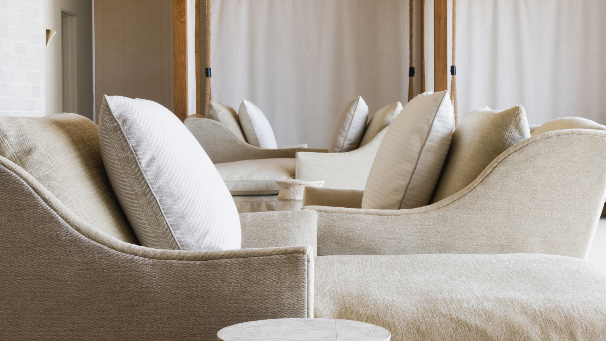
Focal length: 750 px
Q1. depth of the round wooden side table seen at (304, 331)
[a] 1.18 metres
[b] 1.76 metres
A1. b

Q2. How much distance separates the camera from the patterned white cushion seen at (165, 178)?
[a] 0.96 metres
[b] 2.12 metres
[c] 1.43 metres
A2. b

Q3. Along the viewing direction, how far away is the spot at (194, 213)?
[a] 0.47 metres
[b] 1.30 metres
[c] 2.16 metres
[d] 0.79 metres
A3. c

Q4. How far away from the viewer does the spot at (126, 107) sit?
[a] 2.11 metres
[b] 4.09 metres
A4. a

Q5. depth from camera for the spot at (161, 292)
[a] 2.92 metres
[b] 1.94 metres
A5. b

